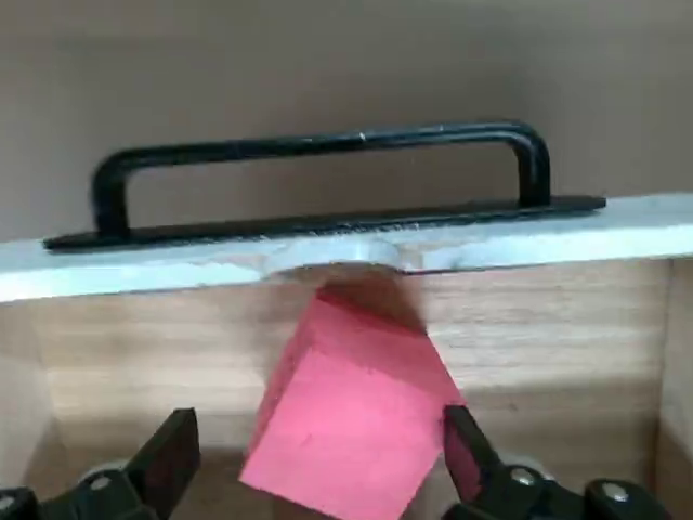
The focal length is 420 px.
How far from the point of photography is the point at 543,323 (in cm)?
20.0

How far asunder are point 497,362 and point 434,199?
134mm

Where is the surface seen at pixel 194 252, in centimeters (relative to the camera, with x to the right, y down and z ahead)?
(-4.9, -0.3, 13.3)

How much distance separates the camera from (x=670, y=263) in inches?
7.64

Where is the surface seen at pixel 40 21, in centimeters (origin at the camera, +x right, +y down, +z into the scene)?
(-20.0, -15.6, 27.1)

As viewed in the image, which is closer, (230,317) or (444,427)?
(444,427)

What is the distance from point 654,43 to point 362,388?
0.302 meters

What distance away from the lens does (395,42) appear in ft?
0.897

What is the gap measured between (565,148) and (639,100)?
56mm

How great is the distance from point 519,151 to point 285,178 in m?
0.182

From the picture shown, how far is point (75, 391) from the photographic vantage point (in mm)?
211

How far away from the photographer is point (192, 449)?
13.4 centimetres

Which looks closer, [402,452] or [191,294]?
[402,452]

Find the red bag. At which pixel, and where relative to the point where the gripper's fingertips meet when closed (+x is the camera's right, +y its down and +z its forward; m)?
(353,413), offset (0.010, -0.006, -0.020)

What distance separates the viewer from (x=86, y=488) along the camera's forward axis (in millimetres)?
93

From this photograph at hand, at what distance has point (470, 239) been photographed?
12.1 centimetres

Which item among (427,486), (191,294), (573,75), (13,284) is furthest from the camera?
(573,75)

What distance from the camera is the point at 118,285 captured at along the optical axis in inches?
4.81
